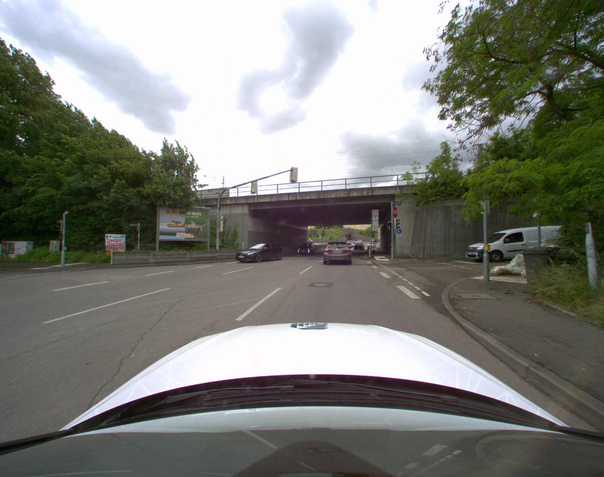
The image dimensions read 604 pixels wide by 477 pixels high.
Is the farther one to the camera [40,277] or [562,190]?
[40,277]

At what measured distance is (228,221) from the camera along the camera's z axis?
79.8 ft

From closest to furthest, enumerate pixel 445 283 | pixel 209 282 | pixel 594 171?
pixel 594 171 < pixel 445 283 < pixel 209 282

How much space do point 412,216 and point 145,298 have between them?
63.7 feet

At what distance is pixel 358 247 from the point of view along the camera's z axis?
4402 cm

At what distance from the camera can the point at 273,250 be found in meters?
17.9

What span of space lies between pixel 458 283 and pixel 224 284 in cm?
780

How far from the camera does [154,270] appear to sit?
12076 millimetres

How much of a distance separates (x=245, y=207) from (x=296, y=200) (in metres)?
5.54

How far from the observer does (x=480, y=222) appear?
50.9 ft

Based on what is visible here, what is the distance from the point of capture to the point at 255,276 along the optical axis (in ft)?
31.2

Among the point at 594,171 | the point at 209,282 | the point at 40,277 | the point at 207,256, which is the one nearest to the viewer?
the point at 594,171

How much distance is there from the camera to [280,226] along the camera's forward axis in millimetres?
32527

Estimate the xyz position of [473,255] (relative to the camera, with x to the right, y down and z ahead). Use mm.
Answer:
(9863, 1043, 13335)

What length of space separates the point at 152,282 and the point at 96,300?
2497mm

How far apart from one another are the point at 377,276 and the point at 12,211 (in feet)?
90.9

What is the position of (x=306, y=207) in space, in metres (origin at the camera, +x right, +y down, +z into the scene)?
(0.02, -2.99, 22.83)

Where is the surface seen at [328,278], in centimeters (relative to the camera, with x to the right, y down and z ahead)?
(89, 160, 883)

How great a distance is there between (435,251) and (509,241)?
4591 mm

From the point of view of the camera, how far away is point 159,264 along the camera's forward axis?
48.9 ft

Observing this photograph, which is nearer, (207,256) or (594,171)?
(594,171)

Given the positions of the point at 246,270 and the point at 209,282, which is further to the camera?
the point at 246,270

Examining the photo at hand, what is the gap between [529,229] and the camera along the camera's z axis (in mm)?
12363
